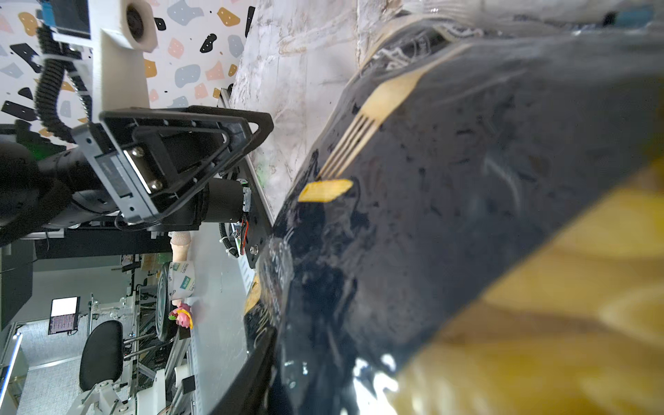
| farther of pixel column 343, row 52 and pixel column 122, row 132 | pixel column 343, row 52 |
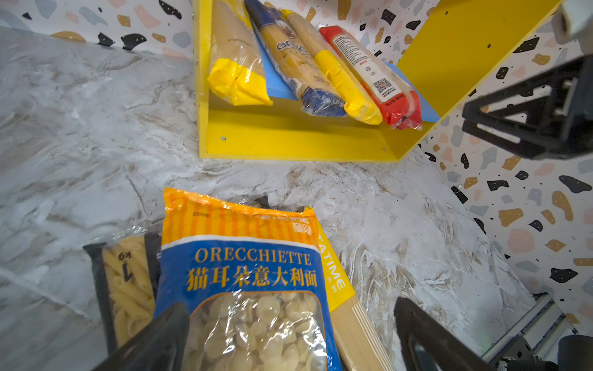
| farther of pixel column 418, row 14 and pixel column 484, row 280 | pixel column 418, row 14 |
